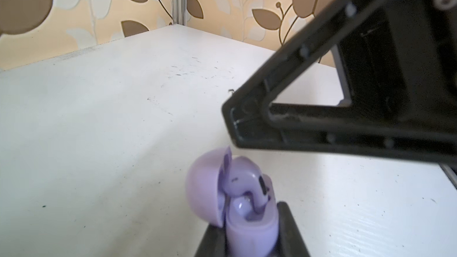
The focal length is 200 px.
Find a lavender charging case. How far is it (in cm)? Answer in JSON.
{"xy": [252, 228], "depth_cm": 7.0}
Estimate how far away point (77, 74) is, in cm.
34.0
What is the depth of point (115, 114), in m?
0.277
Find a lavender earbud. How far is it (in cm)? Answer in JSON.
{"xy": [242, 180], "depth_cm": 8.3}
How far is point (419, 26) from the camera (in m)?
0.051
